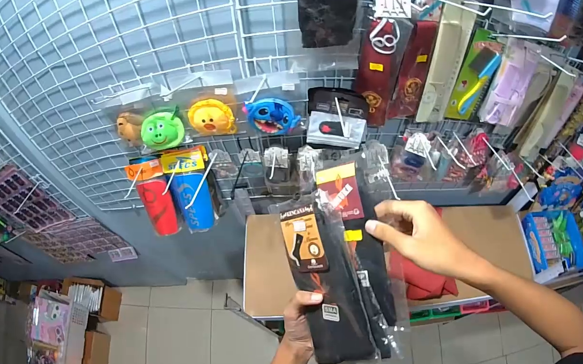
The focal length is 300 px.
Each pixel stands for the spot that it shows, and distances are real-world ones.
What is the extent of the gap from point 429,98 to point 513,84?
0.172 metres

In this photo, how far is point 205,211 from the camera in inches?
27.45

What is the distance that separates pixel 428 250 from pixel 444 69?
0.331 meters

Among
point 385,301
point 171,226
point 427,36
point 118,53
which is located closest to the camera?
point 385,301

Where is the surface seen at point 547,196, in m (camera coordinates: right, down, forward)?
(0.807, 0.012, 0.679)

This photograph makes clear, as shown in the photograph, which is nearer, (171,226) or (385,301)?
(385,301)

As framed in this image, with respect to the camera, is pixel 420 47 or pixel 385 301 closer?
pixel 385 301

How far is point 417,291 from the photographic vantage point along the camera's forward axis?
0.674m

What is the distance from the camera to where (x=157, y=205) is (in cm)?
67.0

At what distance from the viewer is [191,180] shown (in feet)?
2.133

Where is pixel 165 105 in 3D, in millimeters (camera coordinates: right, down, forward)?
(-246, -154, 527)

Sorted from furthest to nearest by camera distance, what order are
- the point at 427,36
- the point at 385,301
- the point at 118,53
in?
the point at 118,53
the point at 427,36
the point at 385,301

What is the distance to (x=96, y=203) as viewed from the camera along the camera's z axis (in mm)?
810

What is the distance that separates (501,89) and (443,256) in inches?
14.89

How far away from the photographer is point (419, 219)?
0.291m

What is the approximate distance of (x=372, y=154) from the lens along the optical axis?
0.610 metres

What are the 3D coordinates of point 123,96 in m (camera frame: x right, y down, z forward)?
(-0.325, -0.175, 0.490)

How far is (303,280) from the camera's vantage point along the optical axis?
358 millimetres

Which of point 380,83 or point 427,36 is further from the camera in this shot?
point 380,83

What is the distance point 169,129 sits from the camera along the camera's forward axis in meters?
0.540

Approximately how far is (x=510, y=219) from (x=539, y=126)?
1.539 ft

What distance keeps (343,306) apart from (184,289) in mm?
1381

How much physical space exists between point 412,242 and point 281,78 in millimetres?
346
